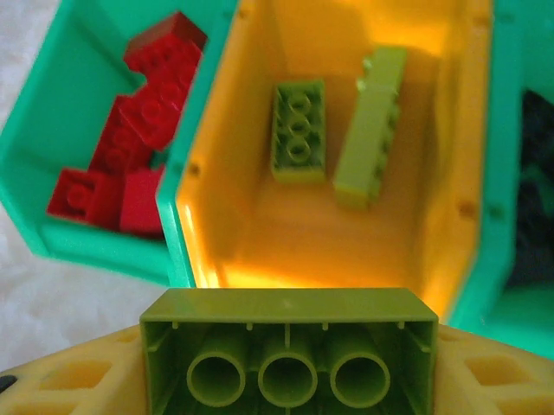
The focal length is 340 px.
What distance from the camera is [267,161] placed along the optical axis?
22.6 centimetres

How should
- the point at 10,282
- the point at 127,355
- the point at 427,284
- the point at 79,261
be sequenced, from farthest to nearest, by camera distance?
the point at 10,282
the point at 79,261
the point at 427,284
the point at 127,355

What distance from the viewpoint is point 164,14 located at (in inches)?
8.66

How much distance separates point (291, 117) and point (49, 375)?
0.18 metres

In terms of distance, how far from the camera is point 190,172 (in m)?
0.15

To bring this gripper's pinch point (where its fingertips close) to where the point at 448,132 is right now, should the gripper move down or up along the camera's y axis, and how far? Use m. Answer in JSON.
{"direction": "up", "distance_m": 0.071}

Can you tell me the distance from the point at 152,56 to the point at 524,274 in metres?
0.26

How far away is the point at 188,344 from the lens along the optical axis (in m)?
0.08

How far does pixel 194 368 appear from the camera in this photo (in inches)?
2.98

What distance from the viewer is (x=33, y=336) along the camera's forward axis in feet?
0.78

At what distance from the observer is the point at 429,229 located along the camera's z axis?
157 mm

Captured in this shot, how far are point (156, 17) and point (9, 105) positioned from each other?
7.25 inches

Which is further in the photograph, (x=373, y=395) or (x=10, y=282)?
(x=10, y=282)

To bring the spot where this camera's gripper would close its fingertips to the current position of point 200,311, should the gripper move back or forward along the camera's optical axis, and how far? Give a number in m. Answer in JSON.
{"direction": "back", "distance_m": 0.017}

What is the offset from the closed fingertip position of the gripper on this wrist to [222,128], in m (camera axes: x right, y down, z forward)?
(-0.026, -0.075, 0.069)

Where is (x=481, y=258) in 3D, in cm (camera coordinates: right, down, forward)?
(7.4, 1.7, 12.3)

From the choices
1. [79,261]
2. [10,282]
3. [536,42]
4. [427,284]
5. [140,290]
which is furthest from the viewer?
[10,282]

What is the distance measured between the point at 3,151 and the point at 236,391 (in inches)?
7.64

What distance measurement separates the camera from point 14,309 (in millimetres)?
247

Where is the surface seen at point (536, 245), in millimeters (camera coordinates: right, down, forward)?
(124, 16, 161)

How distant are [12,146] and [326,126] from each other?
7.33 inches

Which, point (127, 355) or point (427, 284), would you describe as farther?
point (427, 284)

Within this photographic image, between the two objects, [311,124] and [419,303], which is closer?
[419,303]

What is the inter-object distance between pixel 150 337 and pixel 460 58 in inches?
6.57

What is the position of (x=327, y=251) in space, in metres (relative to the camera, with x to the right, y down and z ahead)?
(0.031, 0.025, 0.209)

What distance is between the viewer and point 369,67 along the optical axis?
8.03 inches

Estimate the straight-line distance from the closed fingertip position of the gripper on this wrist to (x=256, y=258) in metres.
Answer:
0.12
